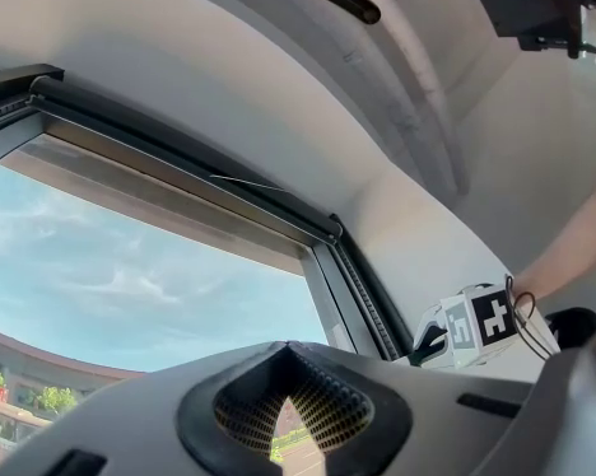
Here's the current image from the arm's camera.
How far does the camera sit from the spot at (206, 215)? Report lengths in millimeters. 452 millimeters
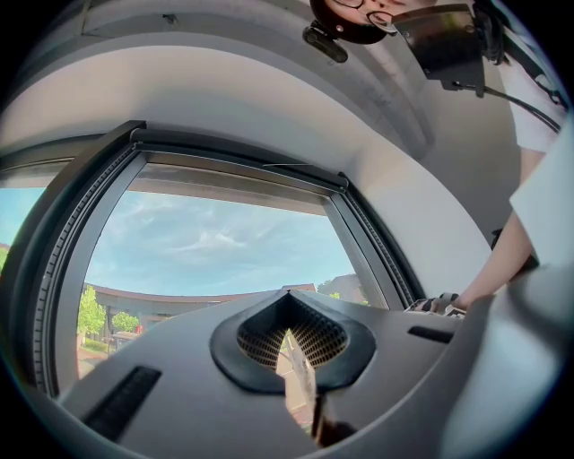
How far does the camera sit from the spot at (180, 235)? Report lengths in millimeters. 390 millimeters
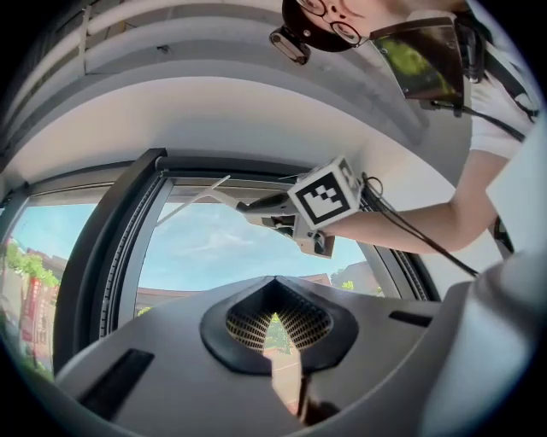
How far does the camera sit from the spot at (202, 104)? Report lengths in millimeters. 287 millimeters
